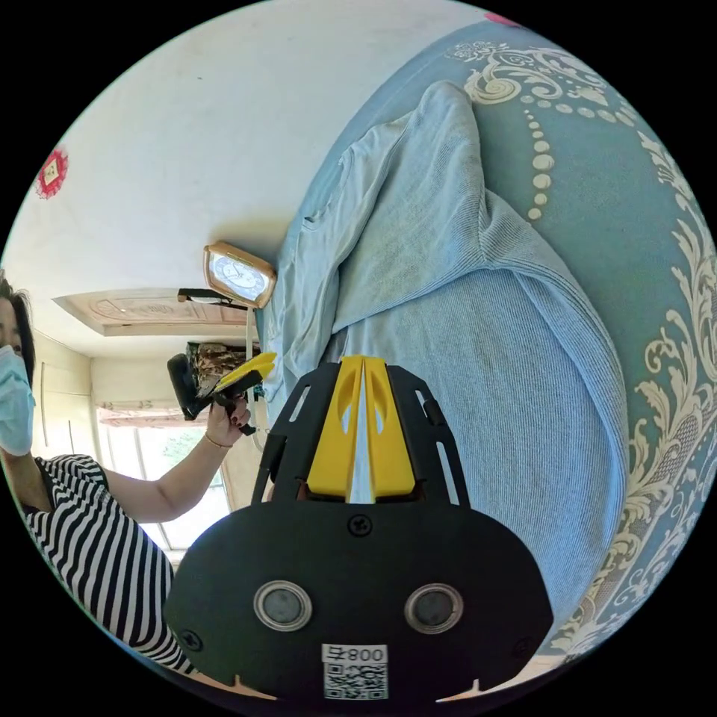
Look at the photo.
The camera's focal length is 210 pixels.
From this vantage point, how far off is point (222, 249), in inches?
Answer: About 29.7 inches
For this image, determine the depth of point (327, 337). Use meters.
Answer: About 0.382 meters
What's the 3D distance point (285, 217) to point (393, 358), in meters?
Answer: About 0.881 meters
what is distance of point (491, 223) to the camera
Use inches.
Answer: About 4.8 inches
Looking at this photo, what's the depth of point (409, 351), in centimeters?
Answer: About 21.7 centimeters
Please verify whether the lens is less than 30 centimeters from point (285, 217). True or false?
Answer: False
